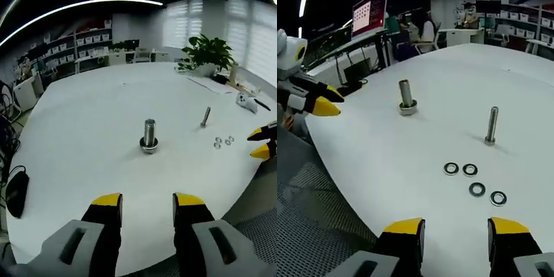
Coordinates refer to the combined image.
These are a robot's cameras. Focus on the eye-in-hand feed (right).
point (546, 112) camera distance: 243 millimeters
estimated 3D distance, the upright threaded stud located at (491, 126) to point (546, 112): 182 millimeters
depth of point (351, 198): 192 millimeters
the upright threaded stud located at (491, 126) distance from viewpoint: 192 millimeters
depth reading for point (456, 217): 146 millimeters
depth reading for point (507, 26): 3300 millimeters
